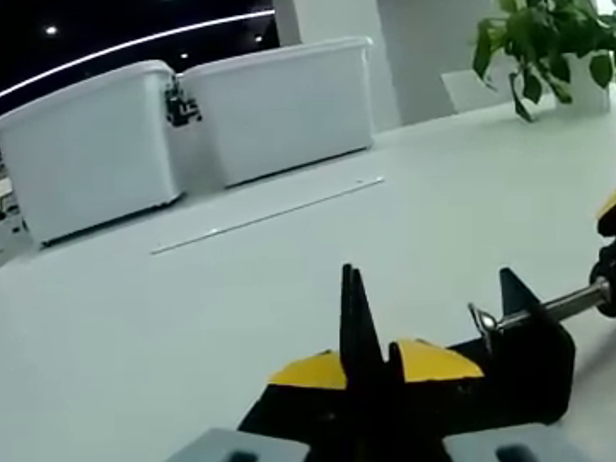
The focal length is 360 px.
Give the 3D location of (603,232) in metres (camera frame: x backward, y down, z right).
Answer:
(-0.099, 0.005, 0.105)

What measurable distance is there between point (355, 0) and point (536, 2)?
252.7 cm

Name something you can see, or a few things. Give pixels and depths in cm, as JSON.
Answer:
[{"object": "big white desk", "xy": [128, 336], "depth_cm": 21.2}, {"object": "black clamp", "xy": [512, 357], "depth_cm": 8.8}, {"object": "green plant", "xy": [552, 60], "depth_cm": 51.9}]

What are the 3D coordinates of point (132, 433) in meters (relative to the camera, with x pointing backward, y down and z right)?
(-0.125, 0.089, -0.080)

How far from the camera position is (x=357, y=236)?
286mm

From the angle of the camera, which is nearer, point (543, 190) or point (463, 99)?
point (543, 190)

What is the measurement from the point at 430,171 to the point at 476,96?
92.1cm

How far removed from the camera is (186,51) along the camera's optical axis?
15.754 ft

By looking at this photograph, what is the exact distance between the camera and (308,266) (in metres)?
0.255

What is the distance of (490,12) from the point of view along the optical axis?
2288mm

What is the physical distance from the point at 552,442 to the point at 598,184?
267mm

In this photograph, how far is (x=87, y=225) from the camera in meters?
0.641

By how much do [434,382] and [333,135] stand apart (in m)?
0.692

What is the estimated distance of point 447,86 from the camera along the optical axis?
3.855 feet

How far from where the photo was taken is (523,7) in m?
0.506

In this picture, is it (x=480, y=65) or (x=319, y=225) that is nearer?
(x=319, y=225)

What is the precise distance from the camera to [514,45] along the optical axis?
579 mm

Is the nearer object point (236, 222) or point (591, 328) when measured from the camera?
point (591, 328)
